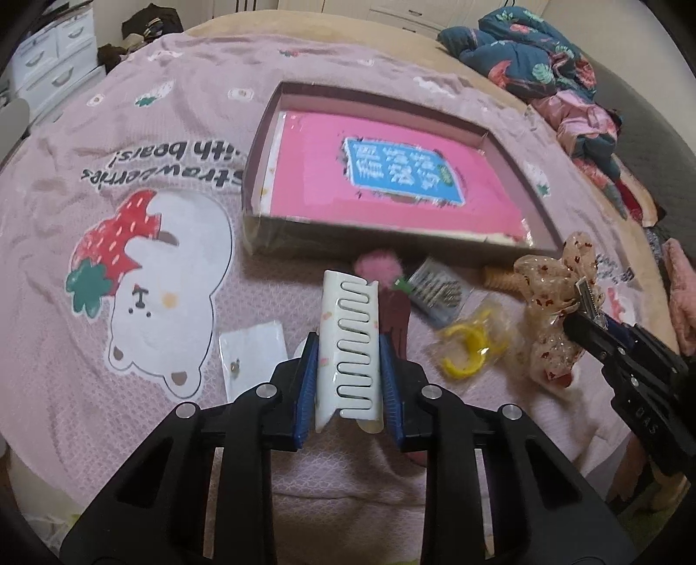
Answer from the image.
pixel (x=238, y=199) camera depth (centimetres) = 20
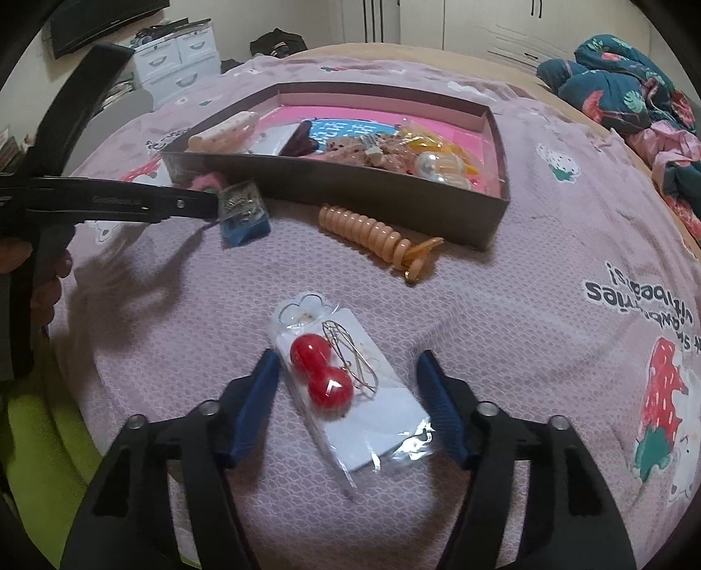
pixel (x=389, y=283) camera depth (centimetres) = 14
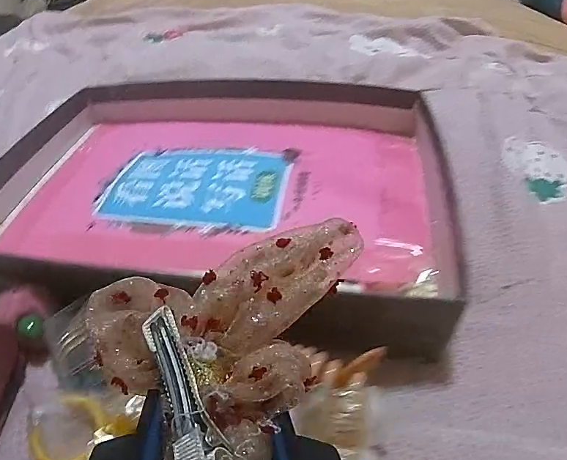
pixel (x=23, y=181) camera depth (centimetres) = 31
